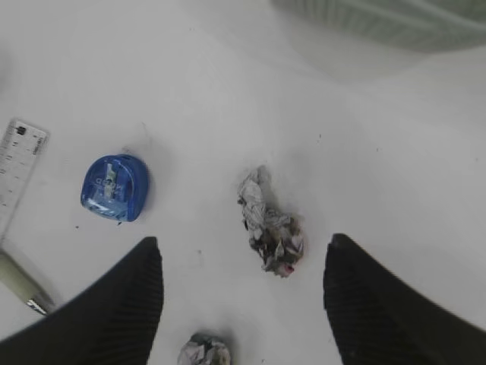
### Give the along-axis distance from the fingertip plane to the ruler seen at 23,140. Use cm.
14.4 cm

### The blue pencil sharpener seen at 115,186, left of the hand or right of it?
left

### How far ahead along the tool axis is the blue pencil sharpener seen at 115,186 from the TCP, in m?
0.106 m

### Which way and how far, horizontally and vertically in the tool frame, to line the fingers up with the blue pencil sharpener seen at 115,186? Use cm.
7.5 cm left / 3.2 cm down

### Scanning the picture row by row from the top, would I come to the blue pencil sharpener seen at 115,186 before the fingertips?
yes

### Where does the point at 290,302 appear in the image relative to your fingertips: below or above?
below

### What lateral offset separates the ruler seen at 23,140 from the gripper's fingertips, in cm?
14.5 cm left

